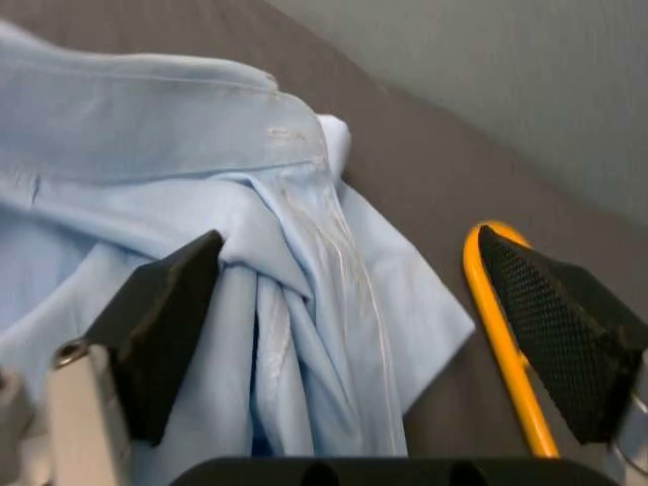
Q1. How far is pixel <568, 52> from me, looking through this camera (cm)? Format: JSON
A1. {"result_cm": 26.0}

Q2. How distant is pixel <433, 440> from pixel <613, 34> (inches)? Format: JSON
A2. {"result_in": 10.3}

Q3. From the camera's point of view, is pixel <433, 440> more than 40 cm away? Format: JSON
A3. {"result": false}

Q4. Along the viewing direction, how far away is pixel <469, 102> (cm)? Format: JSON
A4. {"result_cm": 31.7}

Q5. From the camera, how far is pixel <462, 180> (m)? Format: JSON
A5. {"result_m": 0.294}

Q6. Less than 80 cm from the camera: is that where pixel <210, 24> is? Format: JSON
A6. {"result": true}

